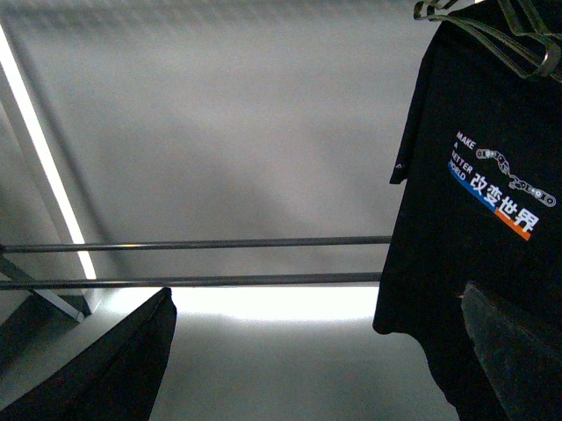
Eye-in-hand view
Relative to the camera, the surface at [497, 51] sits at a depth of 40.5 centimeters.
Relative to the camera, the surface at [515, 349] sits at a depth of 7.9 centimeters.
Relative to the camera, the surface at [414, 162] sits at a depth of 72.0 centimeters.
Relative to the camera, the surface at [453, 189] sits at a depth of 62.6 centimeters.
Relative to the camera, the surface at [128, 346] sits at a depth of 7.6 centimeters.
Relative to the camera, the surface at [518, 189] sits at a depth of 48.6 centimeters.
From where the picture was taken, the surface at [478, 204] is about 57.6 centimeters away.
